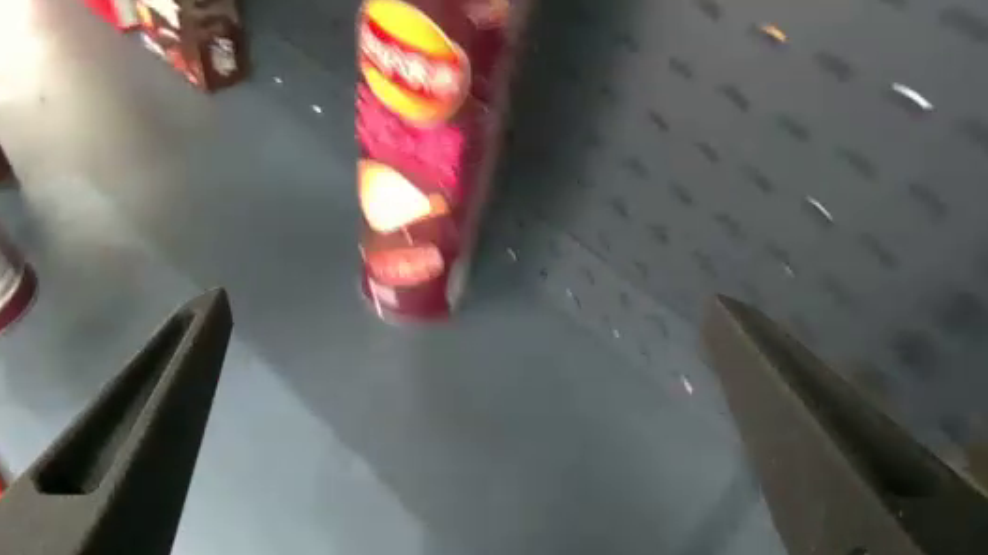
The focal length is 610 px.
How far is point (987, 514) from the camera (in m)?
0.072
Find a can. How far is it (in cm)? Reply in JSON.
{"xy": [435, 38], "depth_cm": 24.6}
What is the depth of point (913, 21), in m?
0.213
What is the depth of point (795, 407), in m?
0.092
